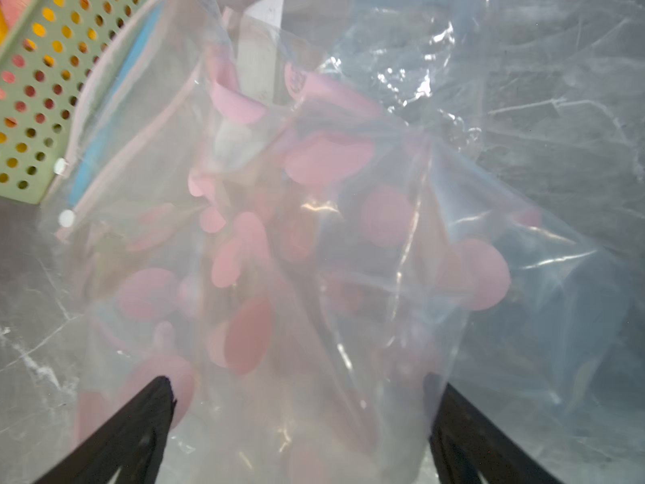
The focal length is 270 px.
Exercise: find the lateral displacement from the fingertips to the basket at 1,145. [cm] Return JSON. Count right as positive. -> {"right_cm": -25.3}
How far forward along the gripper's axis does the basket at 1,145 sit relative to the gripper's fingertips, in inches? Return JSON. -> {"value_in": 6.8}
